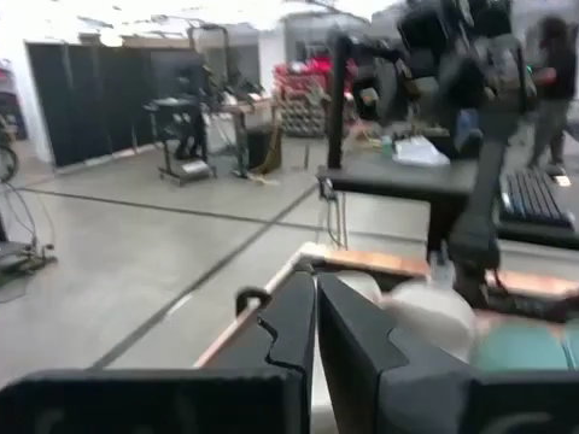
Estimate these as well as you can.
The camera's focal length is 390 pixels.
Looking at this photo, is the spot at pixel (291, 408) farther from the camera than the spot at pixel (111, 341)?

nope

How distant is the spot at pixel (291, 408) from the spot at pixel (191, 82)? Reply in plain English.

The real-world distance between the spot at pixel (191, 82) and the spot at pixel (291, 408) is approximately 4.63 m.

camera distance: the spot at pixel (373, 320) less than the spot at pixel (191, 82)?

yep

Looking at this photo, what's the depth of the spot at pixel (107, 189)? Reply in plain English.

The camera is separated from the spot at pixel (107, 189) by 3.80 m.

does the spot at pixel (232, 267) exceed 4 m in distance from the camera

nope

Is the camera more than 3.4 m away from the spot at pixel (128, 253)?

nope

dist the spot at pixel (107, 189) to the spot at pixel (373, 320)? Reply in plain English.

In the real scene, the spot at pixel (107, 189) and the spot at pixel (373, 320) are separated by 4.15 m, point to point.

